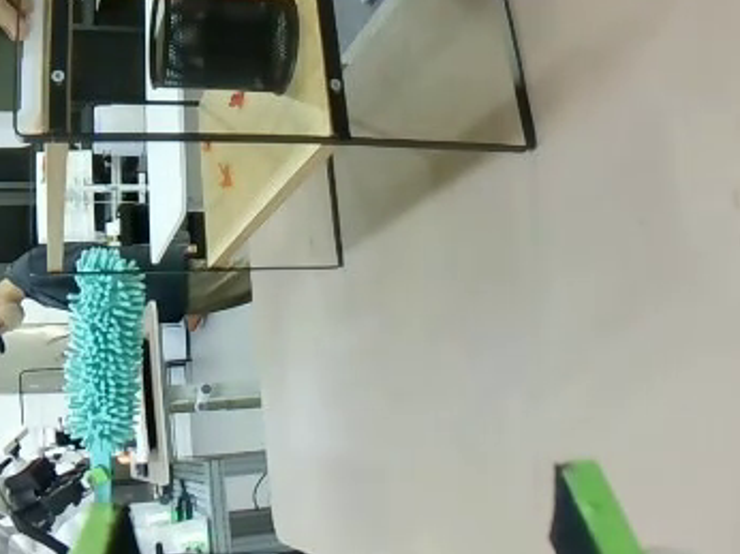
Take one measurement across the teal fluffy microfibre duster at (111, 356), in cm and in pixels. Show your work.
Actual size ≈ 10.2 cm
Endpoints: (67, 354), (142, 359)
Size in pixels = √((142 - 67)² + (359 - 354)²) = 75 px
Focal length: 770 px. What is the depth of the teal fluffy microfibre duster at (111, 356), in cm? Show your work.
Distance = focal length × actual size / size in pixels = 770 × 10.2 / 75 = 104.7 cm
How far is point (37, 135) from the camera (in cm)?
43.5
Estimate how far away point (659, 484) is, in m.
0.427
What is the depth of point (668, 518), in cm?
41.8
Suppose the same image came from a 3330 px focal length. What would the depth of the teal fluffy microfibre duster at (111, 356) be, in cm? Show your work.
Distance = focal length × actual size / size in pixels = 3330 × 10.2 / 75 = 452.9 cm
